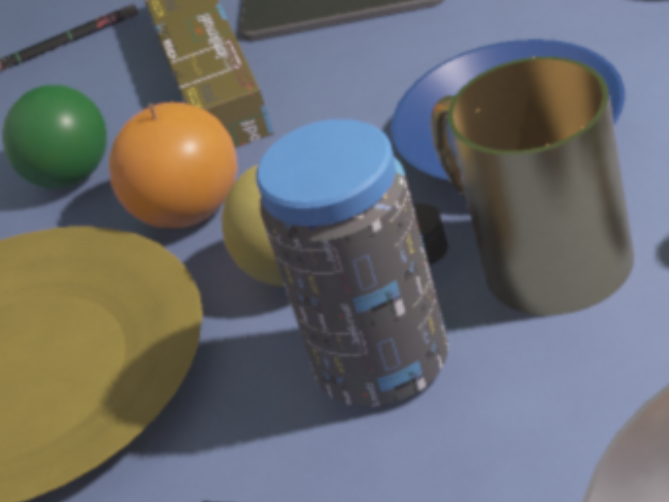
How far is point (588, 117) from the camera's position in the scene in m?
0.898

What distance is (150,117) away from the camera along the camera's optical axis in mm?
1005

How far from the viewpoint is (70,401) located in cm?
93.3

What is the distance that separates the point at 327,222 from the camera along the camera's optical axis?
798 millimetres

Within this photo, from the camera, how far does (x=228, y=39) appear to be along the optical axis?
3.666 ft

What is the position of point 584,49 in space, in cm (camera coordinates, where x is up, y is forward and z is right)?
(12.4, 103.7, 15.3)

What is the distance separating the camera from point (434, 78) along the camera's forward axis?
105.6 cm

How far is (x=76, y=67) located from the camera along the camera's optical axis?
3.963ft

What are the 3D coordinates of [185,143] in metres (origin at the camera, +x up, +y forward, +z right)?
(0.063, 0.991, -0.087)

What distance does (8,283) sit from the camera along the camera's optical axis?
102.0 cm

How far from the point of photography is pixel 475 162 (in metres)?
0.852
